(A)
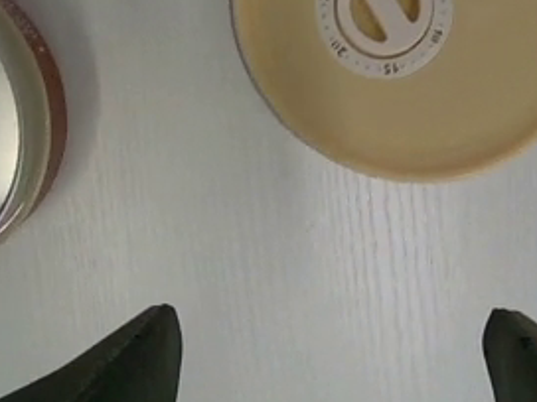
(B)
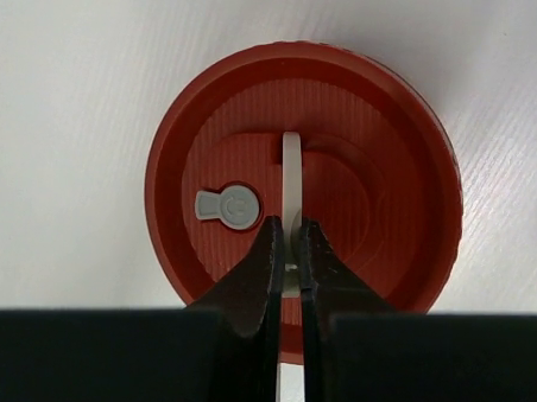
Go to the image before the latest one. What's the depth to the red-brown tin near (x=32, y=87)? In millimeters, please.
267 millimetres
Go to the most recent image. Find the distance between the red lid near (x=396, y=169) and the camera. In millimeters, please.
163 millimetres
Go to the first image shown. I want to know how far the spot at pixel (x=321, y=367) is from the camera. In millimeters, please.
336 millimetres
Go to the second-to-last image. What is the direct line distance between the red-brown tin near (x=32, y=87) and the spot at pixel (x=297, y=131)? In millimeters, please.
92 millimetres
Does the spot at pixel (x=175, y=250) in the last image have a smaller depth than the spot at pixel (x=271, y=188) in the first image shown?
Yes
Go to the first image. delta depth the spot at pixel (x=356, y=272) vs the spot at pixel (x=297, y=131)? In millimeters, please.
86 millimetres
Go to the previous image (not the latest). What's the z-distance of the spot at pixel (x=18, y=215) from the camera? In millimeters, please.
276 millimetres
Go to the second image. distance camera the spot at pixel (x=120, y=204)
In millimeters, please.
279 millimetres
